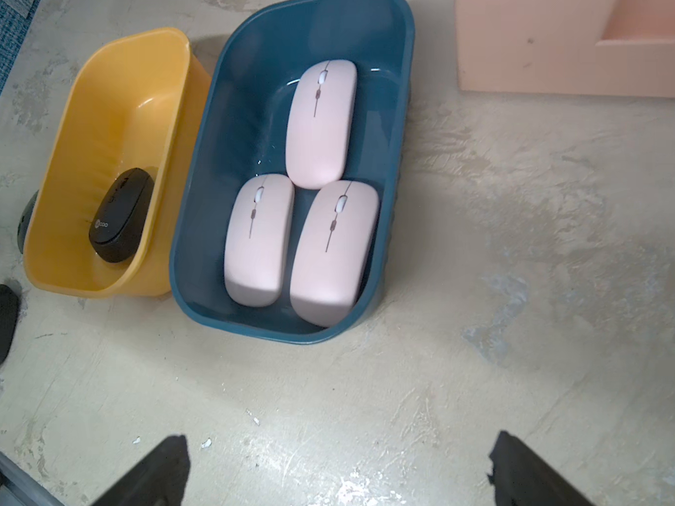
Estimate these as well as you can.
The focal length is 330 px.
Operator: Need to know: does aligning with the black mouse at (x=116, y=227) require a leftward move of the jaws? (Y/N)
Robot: Y
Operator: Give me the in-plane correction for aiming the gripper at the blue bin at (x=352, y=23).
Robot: 0 inches to the right, 5 inches up
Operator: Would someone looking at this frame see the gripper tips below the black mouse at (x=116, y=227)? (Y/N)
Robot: Y
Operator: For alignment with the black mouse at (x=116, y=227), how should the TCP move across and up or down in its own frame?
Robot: 9 inches to the left, 1 inch down
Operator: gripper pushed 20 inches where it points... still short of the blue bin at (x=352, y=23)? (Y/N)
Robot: N
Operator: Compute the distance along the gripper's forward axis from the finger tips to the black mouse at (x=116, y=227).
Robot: 10 inches
